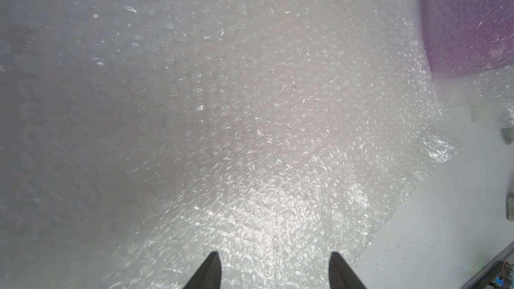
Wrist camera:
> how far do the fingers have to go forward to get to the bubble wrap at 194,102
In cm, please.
The bubble wrap at 194,102: 8.3 cm.
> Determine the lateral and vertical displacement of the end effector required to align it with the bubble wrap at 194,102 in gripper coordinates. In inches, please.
Shift 1.7 in to the left and 1.5 in up.
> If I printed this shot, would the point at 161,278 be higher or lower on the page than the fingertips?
In the shot, the point at 161,278 appears lower than the fingertips.
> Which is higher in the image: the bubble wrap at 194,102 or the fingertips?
The bubble wrap at 194,102 is higher in the image.
